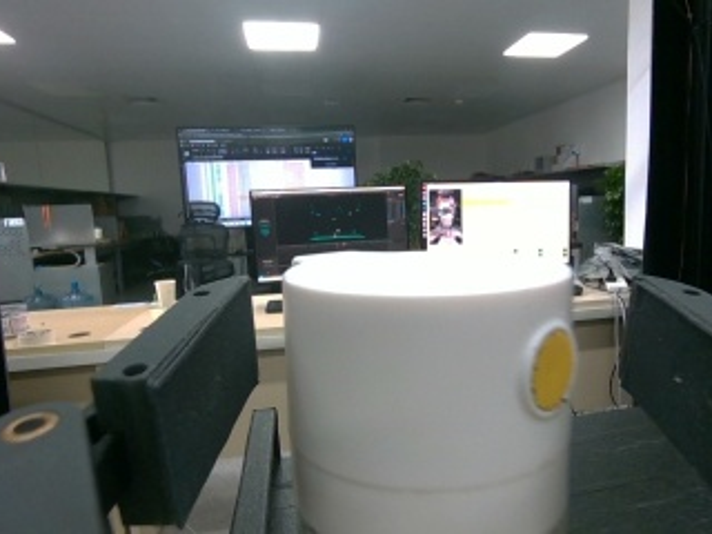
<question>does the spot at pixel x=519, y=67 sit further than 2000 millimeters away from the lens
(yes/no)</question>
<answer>Yes</answer>
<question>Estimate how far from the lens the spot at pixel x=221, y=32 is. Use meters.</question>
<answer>Close to 3.514 meters.</answer>
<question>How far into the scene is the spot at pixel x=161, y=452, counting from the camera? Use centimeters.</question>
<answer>I'd say 7.0 centimeters.</answer>
